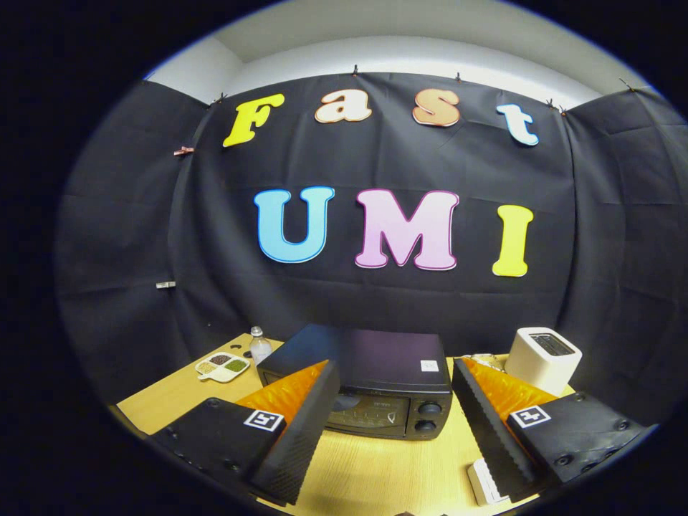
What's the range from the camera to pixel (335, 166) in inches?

33.1 in

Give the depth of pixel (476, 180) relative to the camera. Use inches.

29.3 in

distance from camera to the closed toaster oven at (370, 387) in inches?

11.9 in

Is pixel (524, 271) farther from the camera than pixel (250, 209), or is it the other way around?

pixel (250, 209)

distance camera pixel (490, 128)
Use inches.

28.0 in

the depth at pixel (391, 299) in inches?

32.6 in

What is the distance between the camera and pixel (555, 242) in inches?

26.8 in

